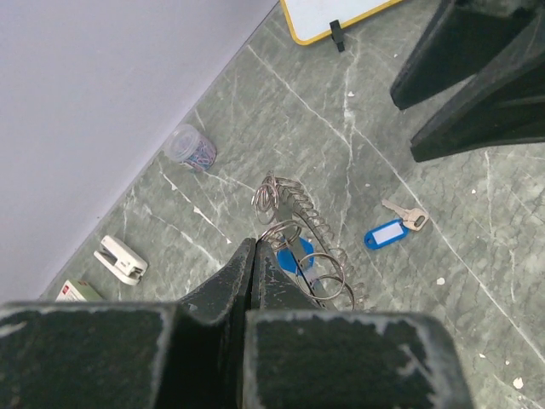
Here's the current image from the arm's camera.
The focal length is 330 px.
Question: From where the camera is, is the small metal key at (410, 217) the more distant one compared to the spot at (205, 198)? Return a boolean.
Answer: False

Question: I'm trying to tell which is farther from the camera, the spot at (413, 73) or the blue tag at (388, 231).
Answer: blue tag at (388, 231)

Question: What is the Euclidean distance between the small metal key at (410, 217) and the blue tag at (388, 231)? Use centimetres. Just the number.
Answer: 2.6

